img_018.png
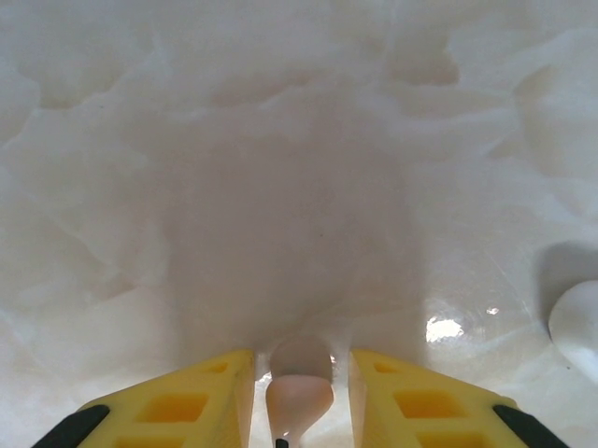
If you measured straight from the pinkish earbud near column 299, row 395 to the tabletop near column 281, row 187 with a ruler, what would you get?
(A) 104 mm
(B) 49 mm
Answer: B
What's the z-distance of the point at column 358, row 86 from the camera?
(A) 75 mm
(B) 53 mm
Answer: A
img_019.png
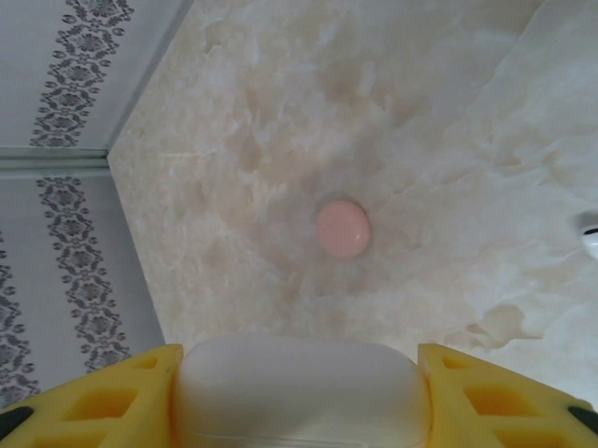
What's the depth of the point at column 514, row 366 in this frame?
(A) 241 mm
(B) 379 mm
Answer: A
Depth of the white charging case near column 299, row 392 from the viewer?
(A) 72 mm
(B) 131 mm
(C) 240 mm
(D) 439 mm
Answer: A
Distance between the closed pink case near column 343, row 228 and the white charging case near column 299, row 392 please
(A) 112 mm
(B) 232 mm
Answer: B
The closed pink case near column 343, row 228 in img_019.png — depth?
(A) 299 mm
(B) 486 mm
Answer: A
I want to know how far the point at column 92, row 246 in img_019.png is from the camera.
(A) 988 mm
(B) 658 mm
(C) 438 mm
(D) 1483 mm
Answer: B
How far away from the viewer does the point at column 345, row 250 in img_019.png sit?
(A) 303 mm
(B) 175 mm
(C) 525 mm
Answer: A
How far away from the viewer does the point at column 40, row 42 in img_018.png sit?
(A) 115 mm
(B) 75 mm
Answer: B
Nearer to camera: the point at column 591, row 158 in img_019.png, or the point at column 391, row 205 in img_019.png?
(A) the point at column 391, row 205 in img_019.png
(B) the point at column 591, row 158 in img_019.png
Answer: B
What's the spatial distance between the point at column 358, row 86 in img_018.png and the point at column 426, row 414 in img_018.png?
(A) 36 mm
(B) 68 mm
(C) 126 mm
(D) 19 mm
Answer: B
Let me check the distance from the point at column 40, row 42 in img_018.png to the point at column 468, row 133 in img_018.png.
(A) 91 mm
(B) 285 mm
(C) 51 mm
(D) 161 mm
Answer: A
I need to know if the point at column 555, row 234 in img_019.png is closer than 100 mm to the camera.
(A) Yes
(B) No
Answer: B
